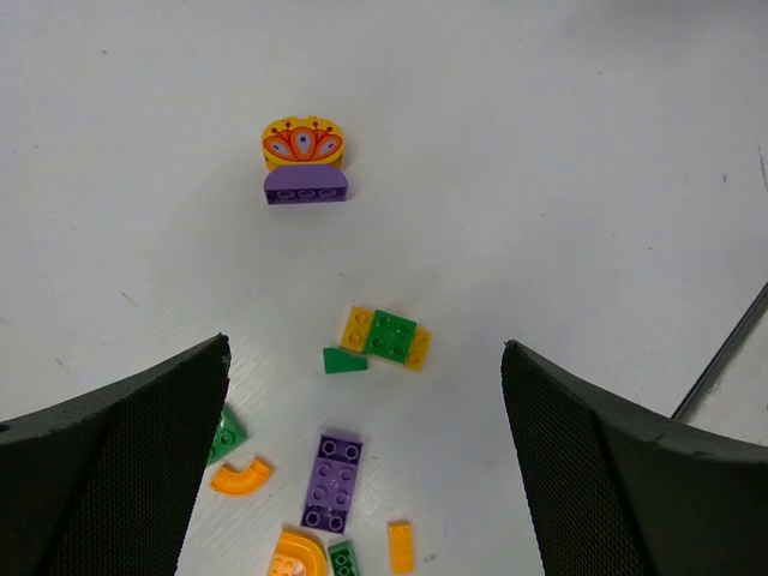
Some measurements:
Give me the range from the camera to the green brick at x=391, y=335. 0.336 m
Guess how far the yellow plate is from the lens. 0.354 m
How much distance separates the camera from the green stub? 0.331 m
